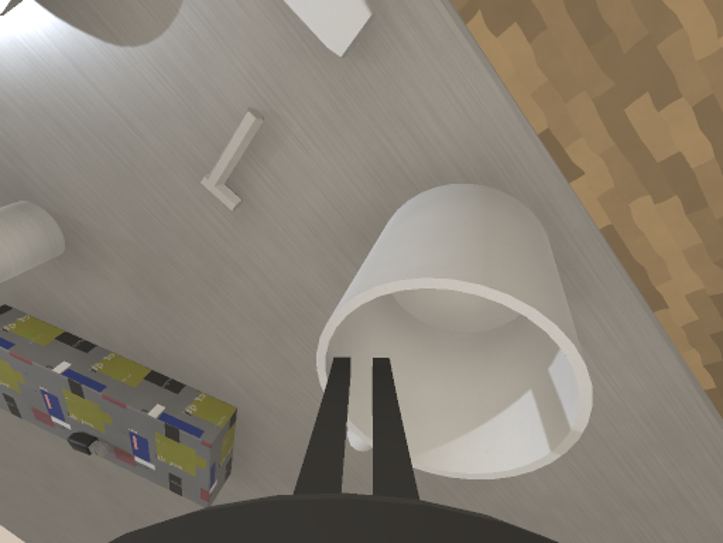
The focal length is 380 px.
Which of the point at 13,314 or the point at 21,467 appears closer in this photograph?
the point at 13,314

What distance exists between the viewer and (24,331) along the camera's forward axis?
0.292 meters

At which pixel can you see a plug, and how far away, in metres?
(88,444), 0.296 metres

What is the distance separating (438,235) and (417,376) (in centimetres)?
7.3

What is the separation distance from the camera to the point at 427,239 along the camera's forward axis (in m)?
0.113

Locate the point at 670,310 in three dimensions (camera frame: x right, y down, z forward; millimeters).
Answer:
(644, 81, 789)

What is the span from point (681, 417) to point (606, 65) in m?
0.655

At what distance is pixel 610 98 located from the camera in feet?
2.114

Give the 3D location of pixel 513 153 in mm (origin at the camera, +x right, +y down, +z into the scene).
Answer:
(59, -45, 146)

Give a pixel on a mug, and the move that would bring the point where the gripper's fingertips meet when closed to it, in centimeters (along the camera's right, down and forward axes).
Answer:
(463, 345), offset (4.9, 0.5, 5.8)

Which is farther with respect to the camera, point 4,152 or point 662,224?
point 662,224

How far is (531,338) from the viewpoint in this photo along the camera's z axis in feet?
0.503

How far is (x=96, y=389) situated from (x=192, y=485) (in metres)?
0.105

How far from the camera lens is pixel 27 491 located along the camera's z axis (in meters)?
0.543

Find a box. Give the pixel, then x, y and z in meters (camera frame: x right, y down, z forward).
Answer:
(116, 406), at (-0.175, 0.096, 0.269)

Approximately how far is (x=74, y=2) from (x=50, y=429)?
330 mm

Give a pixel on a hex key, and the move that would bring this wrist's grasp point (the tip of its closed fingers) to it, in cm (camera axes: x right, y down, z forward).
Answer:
[232, 159], offset (-6.0, -8.2, 5.3)

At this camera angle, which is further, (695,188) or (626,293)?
(695,188)

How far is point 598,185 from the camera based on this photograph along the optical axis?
2.345 feet

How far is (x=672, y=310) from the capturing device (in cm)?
78.7

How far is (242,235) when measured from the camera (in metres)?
0.203
